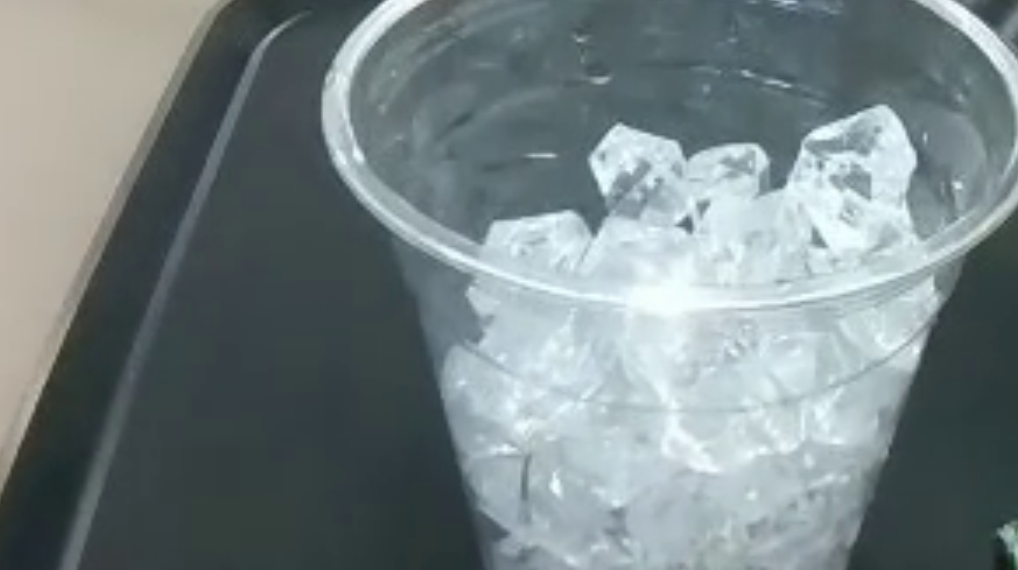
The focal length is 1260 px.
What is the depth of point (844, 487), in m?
0.174
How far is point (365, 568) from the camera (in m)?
0.228
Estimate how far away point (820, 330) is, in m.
0.146
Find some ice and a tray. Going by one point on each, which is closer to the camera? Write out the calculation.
Ice: at (638, 169), depth ≈ 18.9 cm
Tray: at (232, 424), depth ≈ 25.2 cm
Comparison: 18.9 < 25.2
Closer: ice
